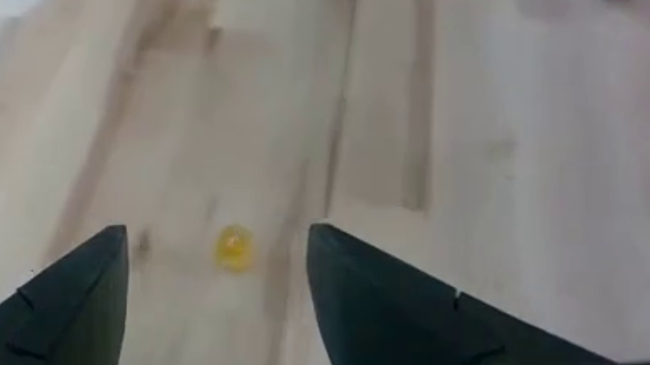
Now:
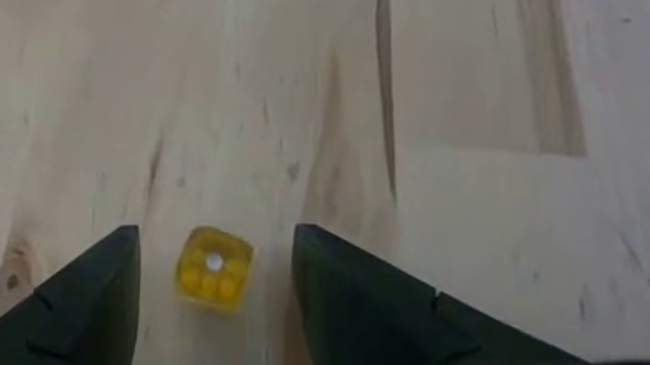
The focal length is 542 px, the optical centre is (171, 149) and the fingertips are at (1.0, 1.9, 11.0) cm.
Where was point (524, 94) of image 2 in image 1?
[401, 178]
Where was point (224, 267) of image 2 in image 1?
[236, 243]
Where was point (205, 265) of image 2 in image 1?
[228, 242]
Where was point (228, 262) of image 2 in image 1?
[239, 240]
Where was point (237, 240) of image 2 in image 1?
[245, 233]
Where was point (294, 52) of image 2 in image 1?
[287, 153]
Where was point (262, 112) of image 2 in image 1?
[268, 180]
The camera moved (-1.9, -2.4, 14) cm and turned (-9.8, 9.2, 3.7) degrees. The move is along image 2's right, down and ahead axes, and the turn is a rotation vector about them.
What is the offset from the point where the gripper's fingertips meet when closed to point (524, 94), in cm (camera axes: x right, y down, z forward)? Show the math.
Same point in image 1: (401, 178)
Lens distortion: small
Without the rotation = (401, 178) rotated by (9.8, -9.2, -3.7) degrees = (304, 74)
Parallax in x = 304 - 524 = -220 px
Pixels from centre = 304 - 171 = 133 px
Depth = (focal length * move right - pixels from centre * move ahead) / parallax = (542 * (-1.9) - 133 * 14) / (-220) = (-1029.8 - 1862) / (-220) = -2891.8 / (-220) = 13.1 cm
Right of the camera = (x - centre x) * depth / focal length = (524 - 171) * 13.1 / 542 = 8.5 cm
Down from the camera = (y - centre y) * depth / focal length = (94 - 149) * 13.1 / 542 = -1.3 cm
From the fingertips = (right, down, depth) - fingertips = (8.5, -1.3, 13.1) - (1.0, 1.9, 11.0) = (7.5, -3.2, 2.1) cm
Between the fingers? no
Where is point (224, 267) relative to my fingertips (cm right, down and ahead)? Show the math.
Same point in image 1: (236, 243)
Lens distortion: small
Without the rotation = (236, 243) rotated by (9.8, -9.2, -3.7) degrees = (151, 147)
Parallax in y = 147 - 267 = -120 px
Pixels from centre = 147 - 149 = -2 px
Depth = (focal length * move down - pixels from centre * move ahead) / parallax = (542 * (-2.4) - (-2) * 14) / (-120) = (-1300.8 - (-28)) / (-120) = -1272.8 / (-120) = 10.6 cm
Right of the camera = (x - centre x) * depth / focal length = (224 - 171) * 10.6 / 542 = 1.0 cm
Down from the camera = (y - centre y) * depth / focal length = (267 - 149) * 10.6 / 542 = 2.3 cm
From the fingertips = (right, down, depth) - fingertips = (1.0, 2.3, 10.6) - (1.0, 1.9, 11.0) = (0.0, 0.4, -0.4) cm
Between the fingers? yes
